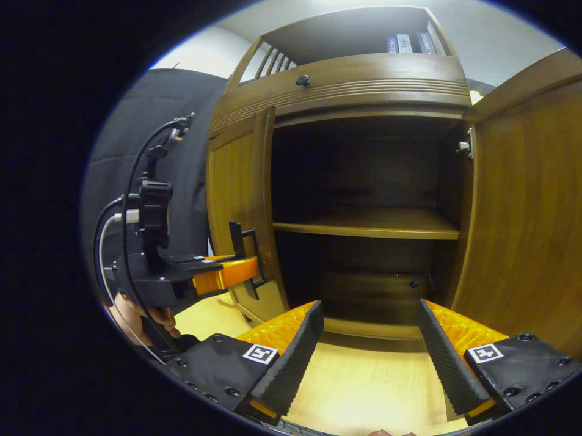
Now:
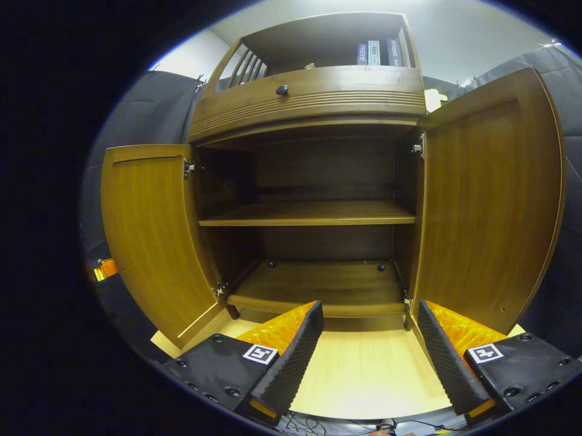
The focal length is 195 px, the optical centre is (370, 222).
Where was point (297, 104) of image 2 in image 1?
[322, 94]
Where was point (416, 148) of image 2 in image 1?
[462, 145]
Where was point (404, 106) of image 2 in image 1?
[445, 96]
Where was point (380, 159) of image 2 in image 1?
[421, 162]
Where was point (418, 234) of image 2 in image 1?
[461, 251]
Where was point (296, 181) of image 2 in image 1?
[329, 184]
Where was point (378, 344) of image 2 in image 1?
[397, 367]
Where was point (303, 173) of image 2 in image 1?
[338, 175]
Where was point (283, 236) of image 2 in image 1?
[312, 241]
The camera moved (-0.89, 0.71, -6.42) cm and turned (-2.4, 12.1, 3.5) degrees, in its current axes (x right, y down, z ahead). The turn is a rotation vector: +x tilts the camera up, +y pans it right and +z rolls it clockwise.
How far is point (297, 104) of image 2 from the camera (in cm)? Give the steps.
In image 1: (322, 94)
Lens distortion: too large to triangulate
Estimated depth: about 28.2 cm
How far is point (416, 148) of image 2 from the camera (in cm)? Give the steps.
In image 1: (462, 145)
Lens distortion: too large to triangulate
Estimated depth: about 33.3 cm
